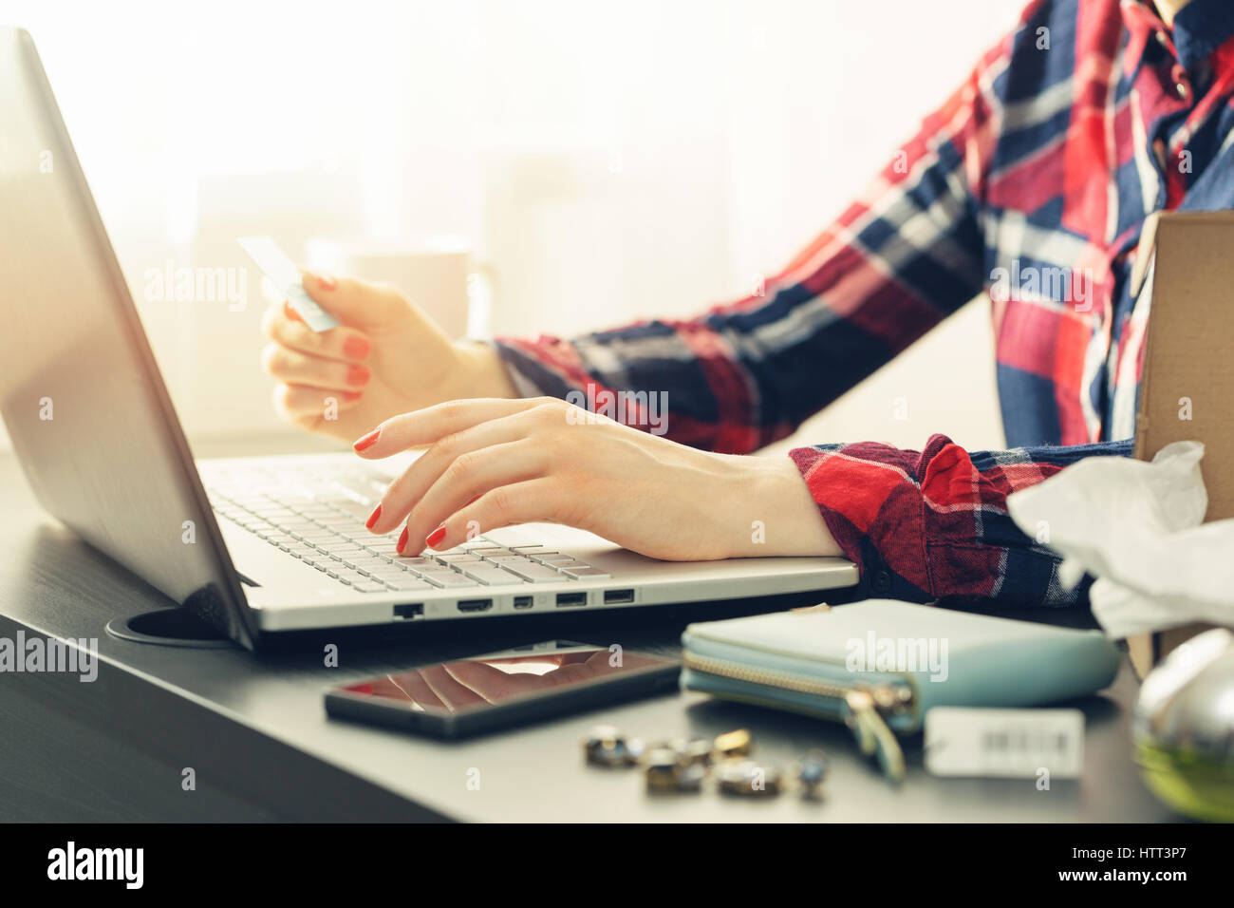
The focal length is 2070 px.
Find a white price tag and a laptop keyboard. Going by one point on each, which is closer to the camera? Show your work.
White price tag: pixel (1003, 743), depth ≈ 64.0 cm
Laptop keyboard: pixel (366, 555), depth ≈ 85.2 cm
Depths: 64.0 < 85.2
Answer: white price tag
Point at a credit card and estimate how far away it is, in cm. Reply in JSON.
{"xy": [287, 279], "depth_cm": 112.2}
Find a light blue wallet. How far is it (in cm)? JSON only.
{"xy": [892, 666], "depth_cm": 67.4}
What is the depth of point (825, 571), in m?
0.838
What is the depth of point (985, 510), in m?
0.854
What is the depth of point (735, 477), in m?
0.881
